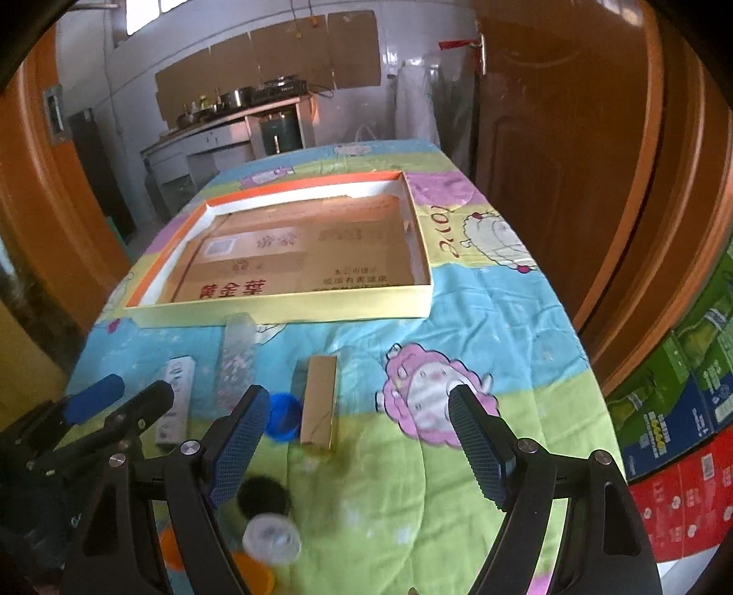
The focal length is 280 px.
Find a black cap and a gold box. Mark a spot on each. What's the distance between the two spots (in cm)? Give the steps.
Black cap: at (265, 494), depth ≈ 12.6 cm
Gold box: at (320, 401), depth ≈ 15.8 cm
Offset across the image ≈ 5.7 cm
Depth offset = 15.8 − 12.6 = 3.2 cm
Total distance = √(offset across the image² + depth offset²) = √(5.7² + 3.2²) = 6.5 cm
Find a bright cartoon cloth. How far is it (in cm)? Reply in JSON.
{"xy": [481, 330], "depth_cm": 20.0}
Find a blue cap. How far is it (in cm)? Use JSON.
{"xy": [283, 415], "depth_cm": 16.6}
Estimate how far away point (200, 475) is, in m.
0.063
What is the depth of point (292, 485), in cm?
13.9
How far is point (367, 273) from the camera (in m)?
0.252
